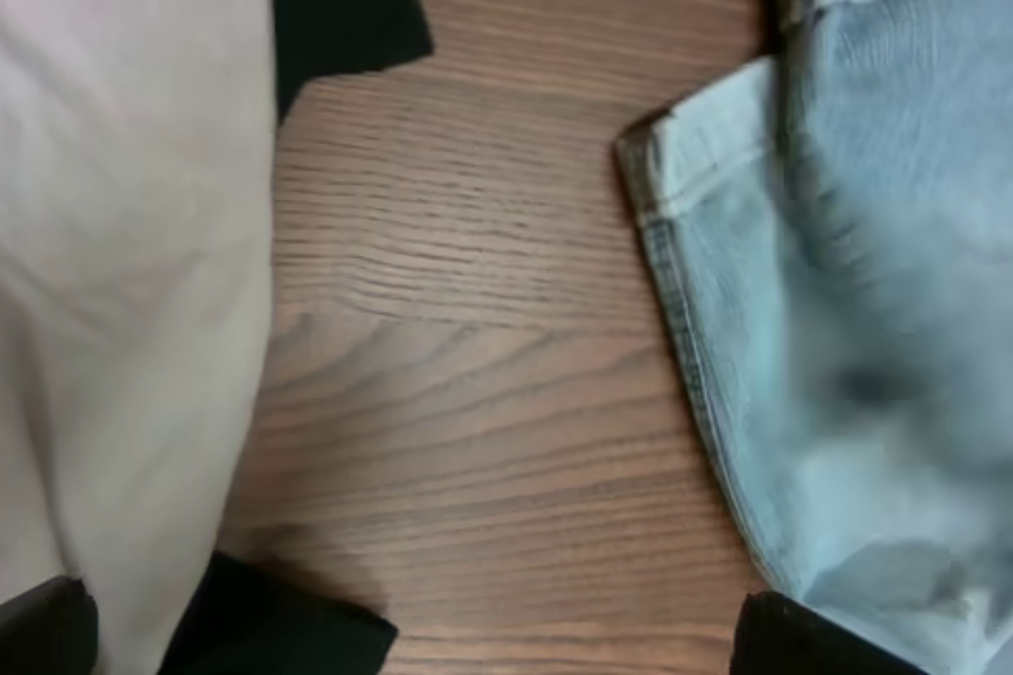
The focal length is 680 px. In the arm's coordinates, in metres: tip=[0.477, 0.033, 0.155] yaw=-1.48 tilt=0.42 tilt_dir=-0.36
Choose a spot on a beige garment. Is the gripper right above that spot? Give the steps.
Beige garment: pixel (11, 146)
Spot straight below the gripper: (334, 432)
Error right in the picture ≈ -0.093 m
Error up in the picture ≈ 0.090 m
Picture right, in the arm's axes = (cos(yaw), sin(yaw)) = (cos(-1.48), sin(-1.48)) = (0.091, -0.996)
Picture up, in the arm's axes = (-sin(yaw), cos(yaw)) = (0.996, 0.091)
Move = error right × picture right + error up × picture up = -0.093 × (0.091, -0.996) + 0.090 × (0.996, 0.091) = (0.081, 0.101) m
Goal = tip + move = (0.477, 0.033) + (0.081, 0.101) = (0.558, 0.134) m
Distance to move = √(0.081² + 0.101²) = 0.129 m
Lined up (within 0.02 m)? 0.129 ≥ 0.02, so no
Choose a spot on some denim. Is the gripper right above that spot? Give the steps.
Denim: pixel (859, 180)
Spot straight below the gripper: (334, 432)
Error right in the picture ≈ 0.221 m
Error up in the picture ≈ 0.102 m
Picture right, in the arm's axes = (cos(yaw), sin(yaw)) = (cos(-1.48), sin(-1.48)) = (0.091, -0.996)
Picture up, in the arm's axes = (-sin(yaw), cos(yaw)) = (0.996, 0.091)
Move = error right × picture right + error up × picture up = 0.221 × (0.091, -0.996) + 0.102 × (0.996, 0.091) = (0.122, -0.211) m
Goal = tip + move = (0.477, 0.033) + (0.122, -0.211) = (0.599, -0.178) m
Distance to move = √(0.122² + (-0.211)²) = 0.244 m
Lined up (within 0.02 m)? 0.244 ≥ 0.02, so no
